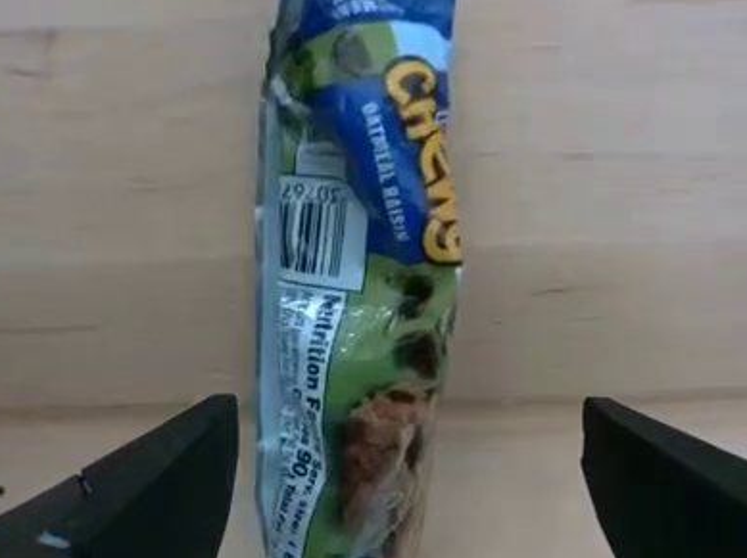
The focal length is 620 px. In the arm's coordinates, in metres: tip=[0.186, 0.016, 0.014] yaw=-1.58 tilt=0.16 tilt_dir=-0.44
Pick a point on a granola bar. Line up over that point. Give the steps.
Granola bar: pixel (358, 309)
Spot straight below the gripper: (410, 422)
Offset right in the image ≈ -0.009 m
Offset up in the image ≈ 0.020 m
Image right, in the arm's axes = (cos(yaw), sin(yaw)) = (cos(-1.58), sin(-1.58)) = (-0.009, -1.000)
Image up, in the arm's axes = (-sin(yaw), cos(yaw)) = (1.000, -0.009)
Move = offset right × image right + offset up × image up = -0.009 × (-0.009, -1.000) + 0.020 × (1.000, -0.009) = (0.020, 0.009) m
Target = tip + move = (0.186, 0.016) + (0.020, 0.009) = (0.206, 0.025) m
Length of the move = √(0.020² + 0.009²) = 0.022 m
Lined up before moving (within 0.02 m)? 0.022 ≥ 0.02, so no
